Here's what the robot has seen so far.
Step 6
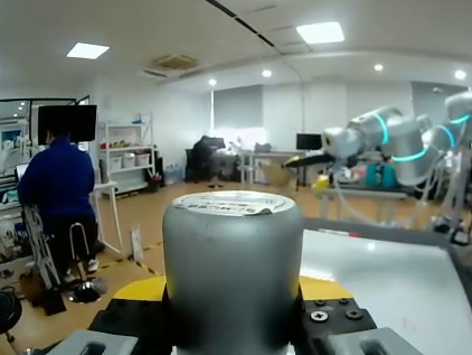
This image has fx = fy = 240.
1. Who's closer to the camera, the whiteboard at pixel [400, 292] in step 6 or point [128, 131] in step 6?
The whiteboard at pixel [400, 292] in step 6.
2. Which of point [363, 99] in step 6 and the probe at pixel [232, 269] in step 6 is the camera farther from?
Point [363, 99] in step 6.
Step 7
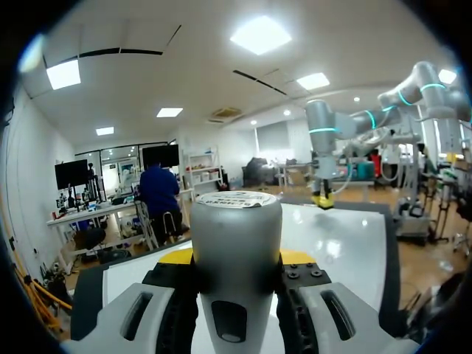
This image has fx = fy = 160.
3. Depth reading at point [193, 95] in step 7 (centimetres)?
Around 290 cm.
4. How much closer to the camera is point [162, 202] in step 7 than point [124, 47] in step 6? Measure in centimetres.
148 cm.
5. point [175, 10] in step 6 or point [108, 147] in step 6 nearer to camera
Point [175, 10] in step 6.
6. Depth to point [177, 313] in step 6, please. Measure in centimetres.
Around 8 cm.
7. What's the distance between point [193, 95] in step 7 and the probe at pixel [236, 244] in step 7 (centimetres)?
Around 357 cm.
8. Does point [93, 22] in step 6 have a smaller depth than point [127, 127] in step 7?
Yes.
